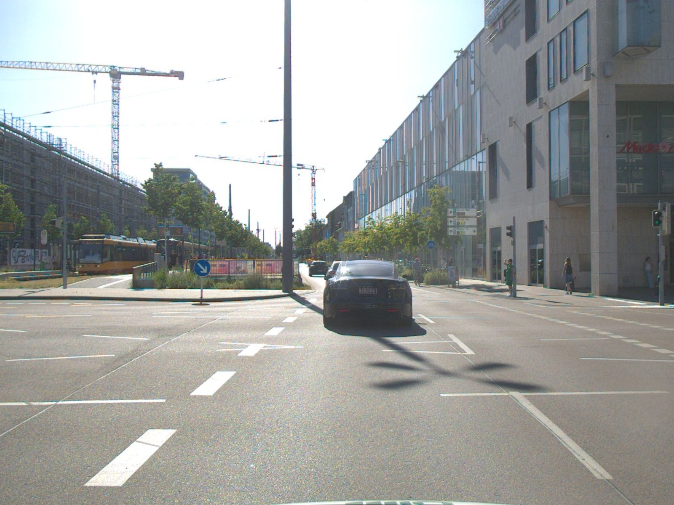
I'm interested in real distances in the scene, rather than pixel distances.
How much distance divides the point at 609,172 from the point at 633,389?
2483 cm

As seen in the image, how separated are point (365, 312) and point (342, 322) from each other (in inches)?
20.4

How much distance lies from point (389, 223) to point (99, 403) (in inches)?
2377

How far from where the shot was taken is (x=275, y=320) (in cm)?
1675

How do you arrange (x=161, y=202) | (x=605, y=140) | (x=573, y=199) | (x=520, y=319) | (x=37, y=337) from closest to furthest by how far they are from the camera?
(x=37, y=337) → (x=520, y=319) → (x=605, y=140) → (x=573, y=199) → (x=161, y=202)

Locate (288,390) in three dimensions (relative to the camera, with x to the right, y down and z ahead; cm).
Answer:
(-54, 150, 777)

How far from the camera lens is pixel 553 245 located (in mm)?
36131

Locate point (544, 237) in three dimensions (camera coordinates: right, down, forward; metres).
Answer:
(11.36, -0.77, 36.81)

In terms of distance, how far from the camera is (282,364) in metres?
9.59

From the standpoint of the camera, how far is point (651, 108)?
111 ft

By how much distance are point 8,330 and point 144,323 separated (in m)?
2.84

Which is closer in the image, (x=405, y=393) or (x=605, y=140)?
(x=405, y=393)

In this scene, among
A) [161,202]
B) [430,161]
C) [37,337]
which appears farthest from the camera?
[430,161]

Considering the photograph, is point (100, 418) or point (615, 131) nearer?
point (100, 418)

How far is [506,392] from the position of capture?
298 inches

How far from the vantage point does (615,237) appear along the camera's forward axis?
36.4 m

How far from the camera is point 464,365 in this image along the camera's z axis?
9.37 m

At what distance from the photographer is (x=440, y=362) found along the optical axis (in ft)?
31.3

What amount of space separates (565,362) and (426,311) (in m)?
10.6

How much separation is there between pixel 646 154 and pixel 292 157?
17.8 metres

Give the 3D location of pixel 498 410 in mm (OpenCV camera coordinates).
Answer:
(1645, 1540, 6887)

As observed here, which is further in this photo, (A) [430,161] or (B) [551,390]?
(A) [430,161]

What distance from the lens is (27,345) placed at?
11.7 metres
